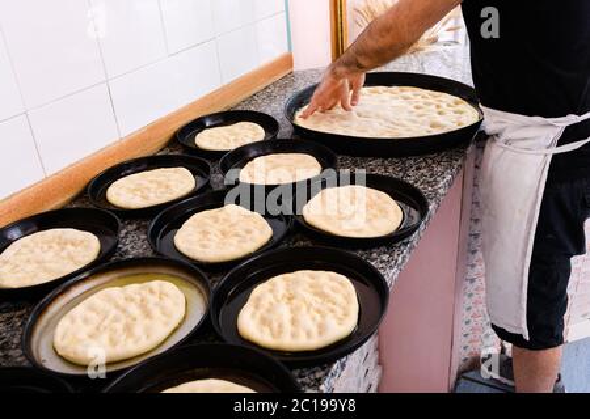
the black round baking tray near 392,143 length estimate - 0.47 m
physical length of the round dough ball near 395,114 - 0.49 m
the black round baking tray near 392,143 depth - 2.07 m
